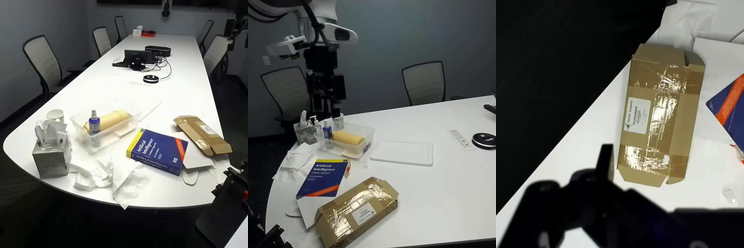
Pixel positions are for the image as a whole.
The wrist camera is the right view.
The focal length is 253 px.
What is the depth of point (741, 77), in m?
0.541
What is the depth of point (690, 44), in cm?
55.2
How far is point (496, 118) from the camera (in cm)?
135.9
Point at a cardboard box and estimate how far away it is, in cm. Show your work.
Pixel: (659, 116)
Opposite edges: (646, 185), (671, 46)
Span in the image = √((671 − 646)² + (185 − 46)²) = 141 px
True span ≈ 31.1 cm
Depth = focal length × true span / span in the image = 253 × 31.1 / 141 = 55.8 cm
